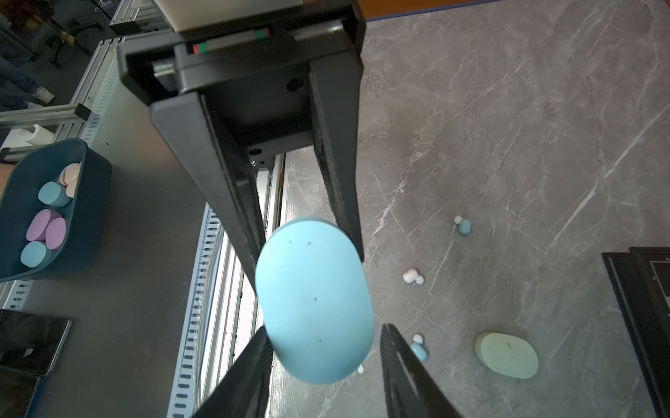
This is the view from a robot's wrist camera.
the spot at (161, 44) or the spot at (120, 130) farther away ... The spot at (120, 130)
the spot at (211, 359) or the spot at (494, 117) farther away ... The spot at (494, 117)
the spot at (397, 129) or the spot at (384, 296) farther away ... The spot at (397, 129)
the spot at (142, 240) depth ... 428 millimeters
